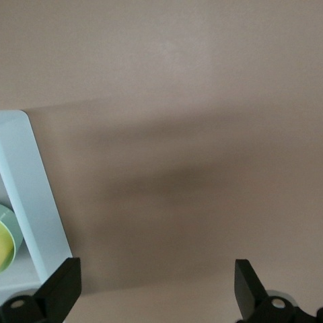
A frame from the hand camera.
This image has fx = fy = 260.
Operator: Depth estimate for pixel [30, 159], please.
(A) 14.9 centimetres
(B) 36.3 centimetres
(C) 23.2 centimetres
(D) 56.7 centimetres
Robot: (B)
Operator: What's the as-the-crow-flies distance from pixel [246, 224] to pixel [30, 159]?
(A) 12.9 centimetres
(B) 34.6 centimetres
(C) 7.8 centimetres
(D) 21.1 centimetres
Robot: (B)
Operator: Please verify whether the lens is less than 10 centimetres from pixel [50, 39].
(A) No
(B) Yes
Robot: (A)
